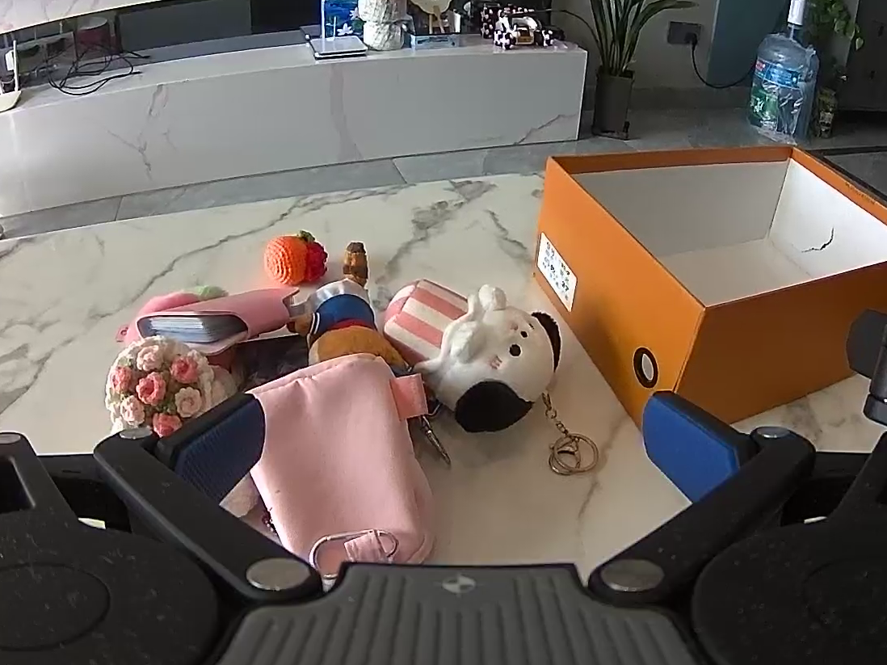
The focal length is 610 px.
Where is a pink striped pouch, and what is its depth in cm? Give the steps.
Position in the image: (418, 317)
Opposite edges: (398, 348), (442, 285)
Size in the image = √((442 − 398)² + (348 − 285)²) = 77 px
True size ≈ 5.0 cm
Distance from the camera = focal length × true size ÷ size in the image = 610 × 5.0 ÷ 77 = 39.6 cm
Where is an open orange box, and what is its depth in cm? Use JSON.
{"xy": [762, 330], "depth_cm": 34.5}
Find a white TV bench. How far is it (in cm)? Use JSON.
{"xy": [292, 103], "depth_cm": 157.5}
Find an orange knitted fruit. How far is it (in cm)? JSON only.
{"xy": [291, 254], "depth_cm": 50.4}
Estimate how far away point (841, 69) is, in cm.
213.6
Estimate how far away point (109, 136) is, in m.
1.429
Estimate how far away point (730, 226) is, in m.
0.591
